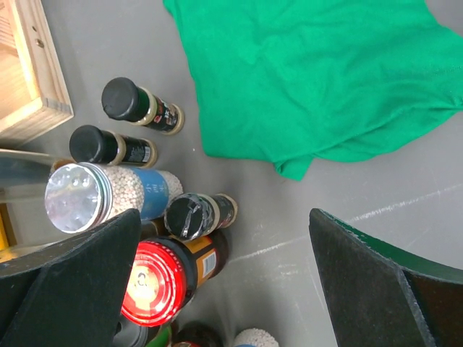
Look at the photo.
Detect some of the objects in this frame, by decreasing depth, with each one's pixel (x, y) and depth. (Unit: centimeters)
1. wooden box: [35, 100]; 36.5 cm
2. green cloth: [287, 84]; 30.5 cm
3. spice jar with black lid: [88, 143]; 27.5 cm
4. spice jar with black lid: [121, 100]; 26.6 cm
5. spice jar with black lid: [189, 216]; 24.2 cm
6. clear jar of white beads: [80, 196]; 22.3 cm
7. jar with red lid: [166, 273]; 21.4 cm

